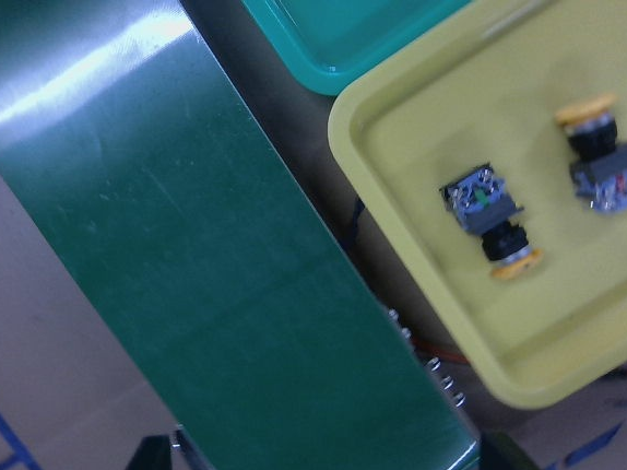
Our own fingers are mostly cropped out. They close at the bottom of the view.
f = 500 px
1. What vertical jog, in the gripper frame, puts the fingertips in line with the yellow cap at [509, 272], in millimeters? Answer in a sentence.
In the gripper's own frame, the vertical correction needed to align with the yellow cap at [509, 272] is 34 mm up.
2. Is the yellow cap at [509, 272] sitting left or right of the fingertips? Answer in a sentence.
The side of the gripper that the yellow cap at [509, 272] is on is the right.
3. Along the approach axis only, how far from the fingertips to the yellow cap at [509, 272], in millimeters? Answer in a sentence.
The forward distance from the fingertips along the approach axis to the yellow cap at [509, 272] is 186 mm.
